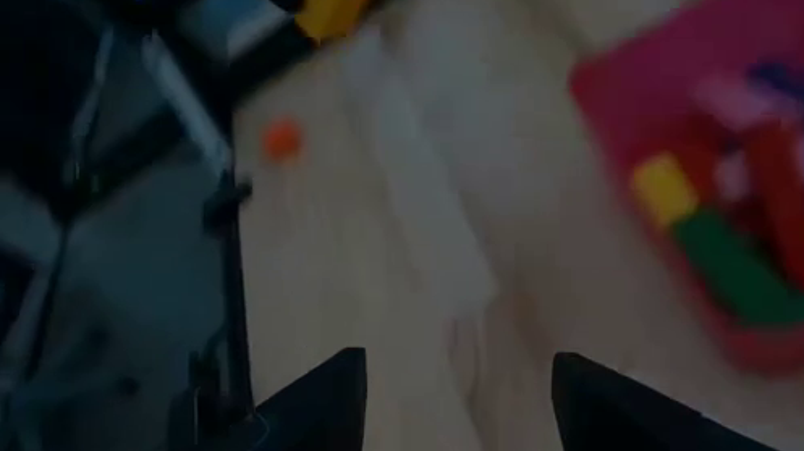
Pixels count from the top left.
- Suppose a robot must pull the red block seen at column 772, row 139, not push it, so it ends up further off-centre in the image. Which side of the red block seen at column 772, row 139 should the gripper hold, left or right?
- Right.
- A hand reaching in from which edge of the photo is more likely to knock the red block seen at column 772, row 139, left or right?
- Right.
